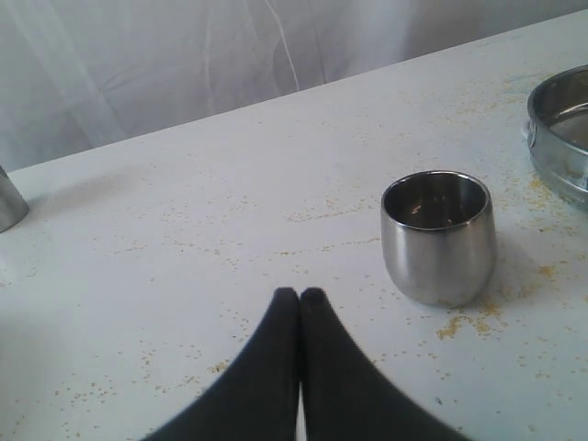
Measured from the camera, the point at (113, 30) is 72.1 cm away.
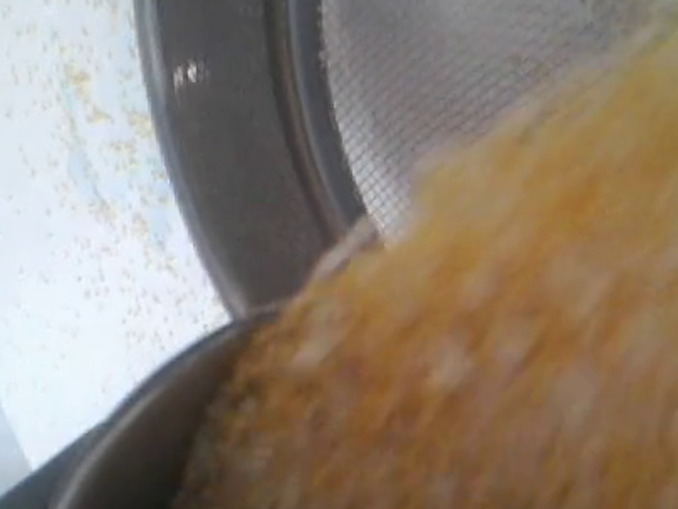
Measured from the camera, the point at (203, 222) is 18.6 cm away.
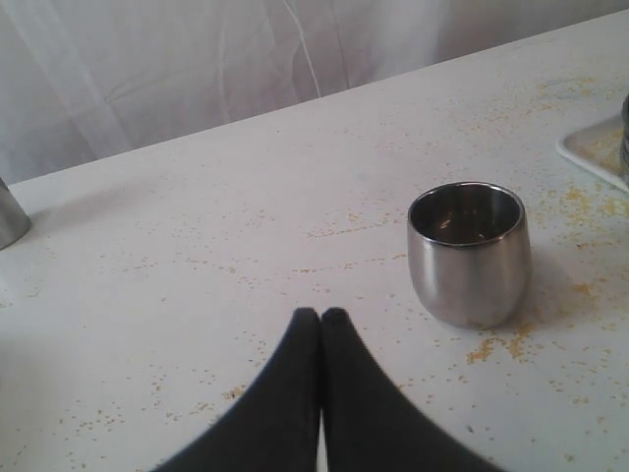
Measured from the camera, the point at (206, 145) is 67.5 cm away.
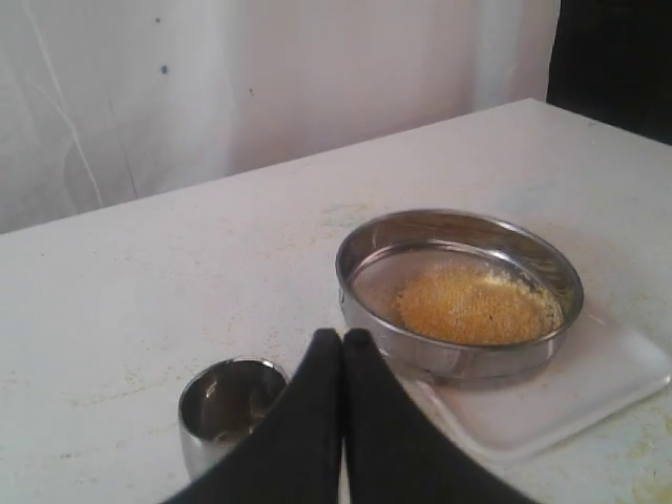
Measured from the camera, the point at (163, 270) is 55.0 cm away.
